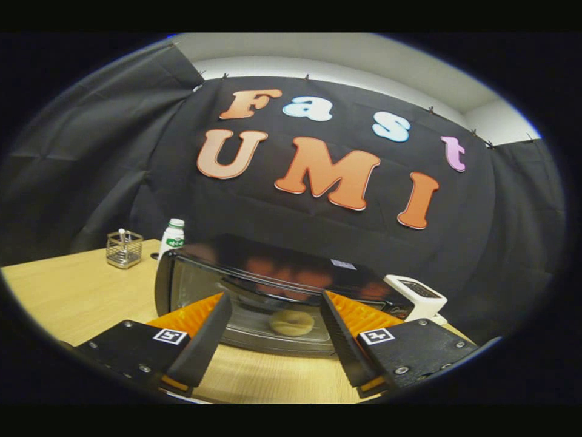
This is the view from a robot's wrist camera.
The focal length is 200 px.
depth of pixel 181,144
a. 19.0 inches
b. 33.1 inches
b
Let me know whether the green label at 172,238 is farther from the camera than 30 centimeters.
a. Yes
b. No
a
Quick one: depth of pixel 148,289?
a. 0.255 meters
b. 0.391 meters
b
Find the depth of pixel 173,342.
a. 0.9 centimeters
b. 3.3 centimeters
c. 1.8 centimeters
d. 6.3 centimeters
d
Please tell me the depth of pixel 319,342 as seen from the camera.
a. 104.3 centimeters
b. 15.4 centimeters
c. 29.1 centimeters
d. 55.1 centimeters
c
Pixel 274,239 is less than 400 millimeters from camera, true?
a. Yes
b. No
b
